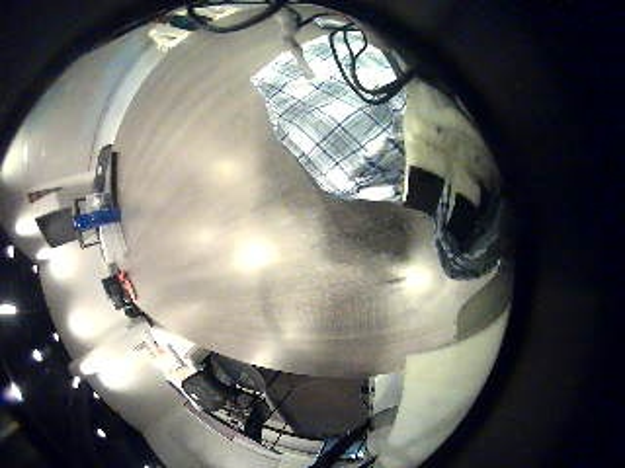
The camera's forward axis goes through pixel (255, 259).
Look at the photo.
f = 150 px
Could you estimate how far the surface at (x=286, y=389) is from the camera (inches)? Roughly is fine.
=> Maybe 58 in.
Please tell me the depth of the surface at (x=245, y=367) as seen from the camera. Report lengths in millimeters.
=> The depth is 947 mm.
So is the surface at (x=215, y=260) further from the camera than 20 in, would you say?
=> No
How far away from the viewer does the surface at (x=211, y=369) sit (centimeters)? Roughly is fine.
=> 107 cm.
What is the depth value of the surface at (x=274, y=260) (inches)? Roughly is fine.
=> Maybe 8 in.
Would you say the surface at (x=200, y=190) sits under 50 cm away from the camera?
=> Yes
